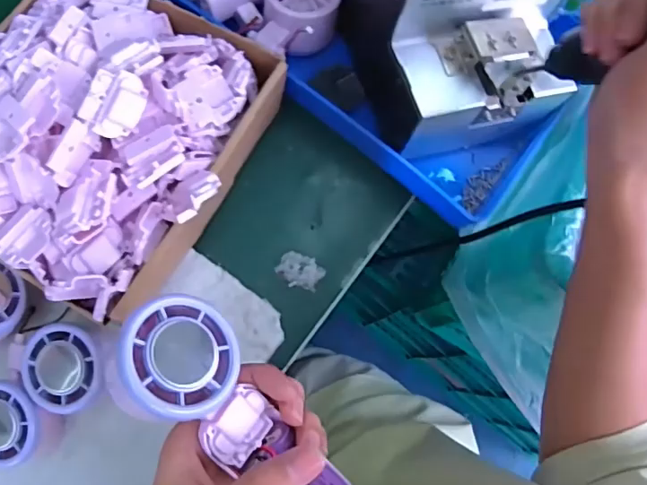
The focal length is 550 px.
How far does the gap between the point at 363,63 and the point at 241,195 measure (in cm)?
13.2

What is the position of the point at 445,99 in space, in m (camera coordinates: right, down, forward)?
(0.075, -0.089, 0.328)

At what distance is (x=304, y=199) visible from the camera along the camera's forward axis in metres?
0.398

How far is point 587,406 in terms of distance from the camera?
0.282 meters

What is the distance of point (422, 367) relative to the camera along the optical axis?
1.131 meters

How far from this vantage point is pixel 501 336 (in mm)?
464

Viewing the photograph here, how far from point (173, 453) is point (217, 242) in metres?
0.167

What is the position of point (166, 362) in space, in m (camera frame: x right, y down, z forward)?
(-0.067, 0.051, 0.224)

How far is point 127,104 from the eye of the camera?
293 mm

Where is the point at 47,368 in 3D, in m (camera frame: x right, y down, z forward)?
(-0.166, 0.073, 0.297)

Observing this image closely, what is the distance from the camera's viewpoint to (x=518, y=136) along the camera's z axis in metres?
0.414

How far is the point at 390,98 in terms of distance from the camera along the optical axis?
1.200 ft

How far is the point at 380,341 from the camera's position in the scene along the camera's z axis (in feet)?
3.624

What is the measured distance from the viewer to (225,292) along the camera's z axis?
368 millimetres
